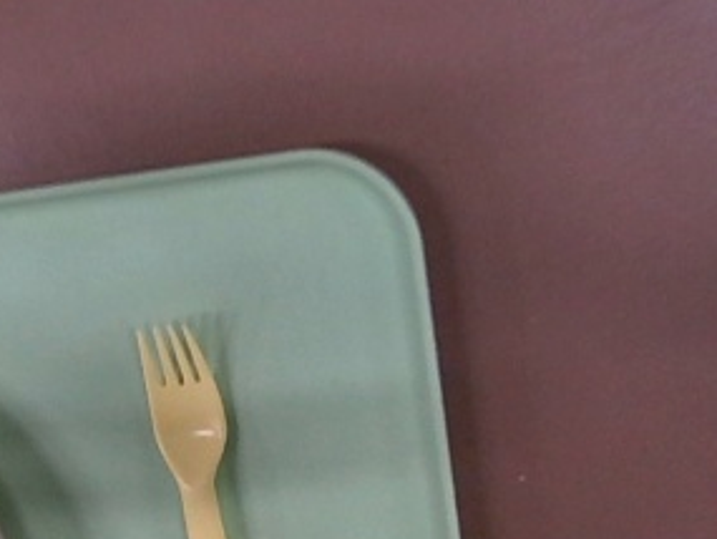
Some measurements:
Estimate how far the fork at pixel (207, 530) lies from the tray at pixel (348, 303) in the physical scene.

9.5 cm

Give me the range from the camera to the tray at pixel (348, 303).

32.1 cm

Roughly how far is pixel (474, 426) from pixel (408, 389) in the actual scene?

2.6 cm

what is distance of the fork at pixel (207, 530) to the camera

33.8 cm

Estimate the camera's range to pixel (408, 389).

32.4 cm

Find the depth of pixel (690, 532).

32.4 cm

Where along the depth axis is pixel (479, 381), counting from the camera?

32.3 cm

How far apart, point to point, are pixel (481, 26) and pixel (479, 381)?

11.4 cm

